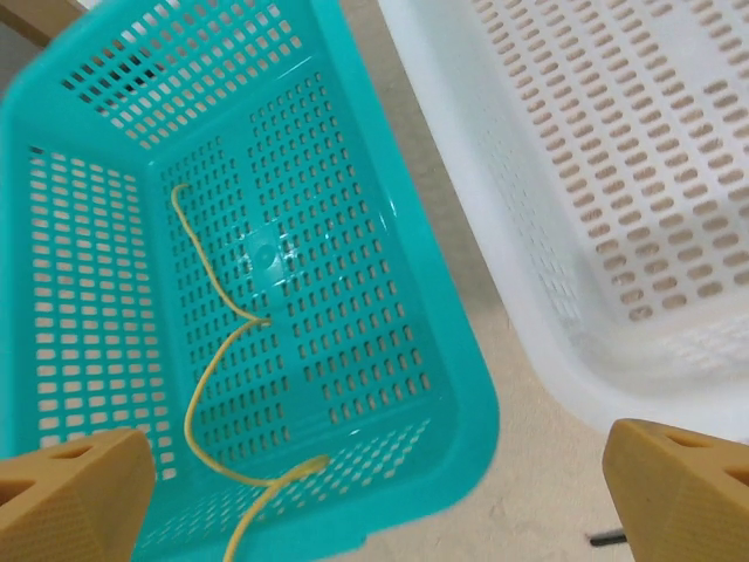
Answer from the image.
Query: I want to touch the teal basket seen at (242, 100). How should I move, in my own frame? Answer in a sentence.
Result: Shift 0.107 meters to the left, 0.040 meters up and 0.326 meters forward.
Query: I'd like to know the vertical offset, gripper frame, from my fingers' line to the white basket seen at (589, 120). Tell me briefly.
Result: 0.040 meters up in the wrist view.
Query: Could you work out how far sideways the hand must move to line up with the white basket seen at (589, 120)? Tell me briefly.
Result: 0.122 meters to the right or so.
